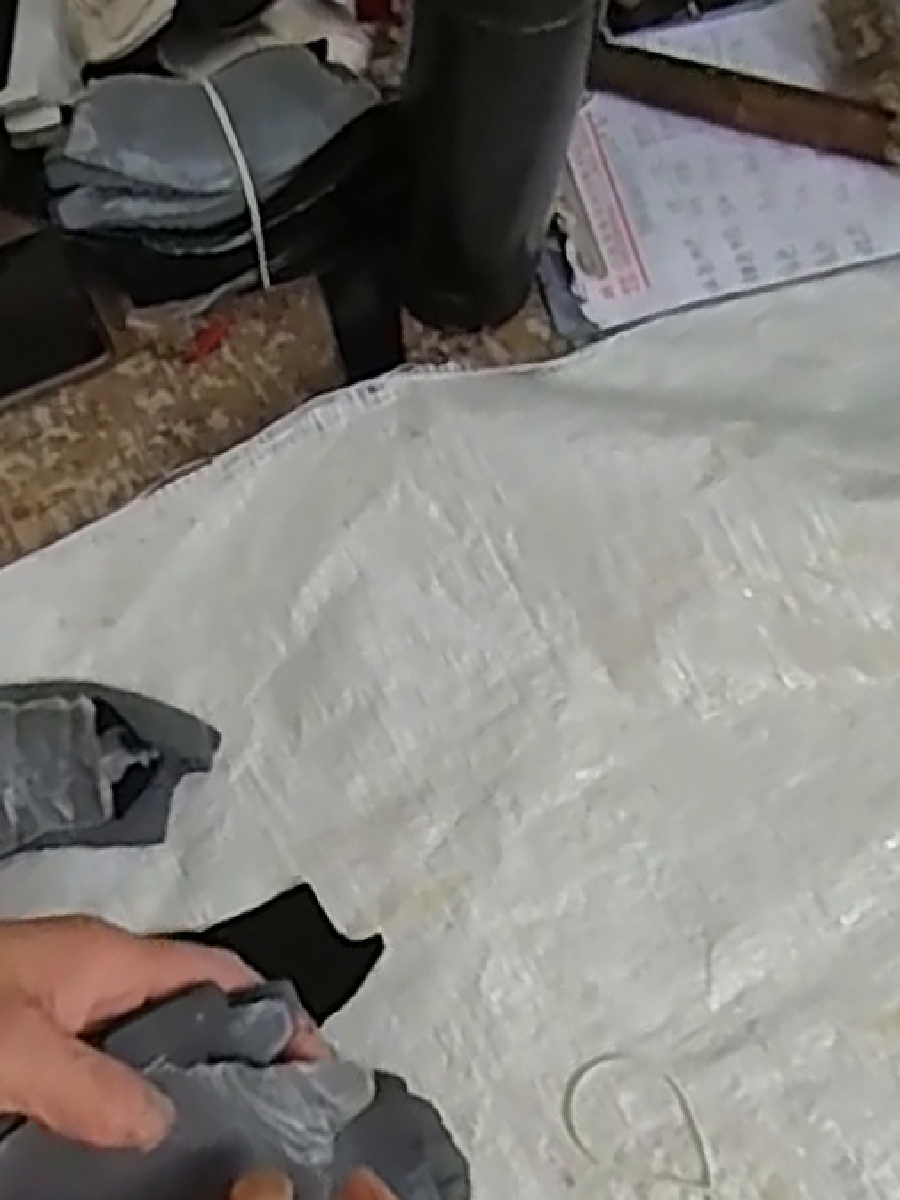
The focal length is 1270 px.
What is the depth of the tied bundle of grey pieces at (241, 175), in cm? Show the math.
Endpoints: (47, 199), (392, 133)
Actual size ≈ 14.8 cm
Size in the image = √((392 - 47)² + (199 - 133)²) = 351 px
Distance from the camera = focal length · actual size / size in the image = 1270 · 14.8 / 351 = 53.5 cm
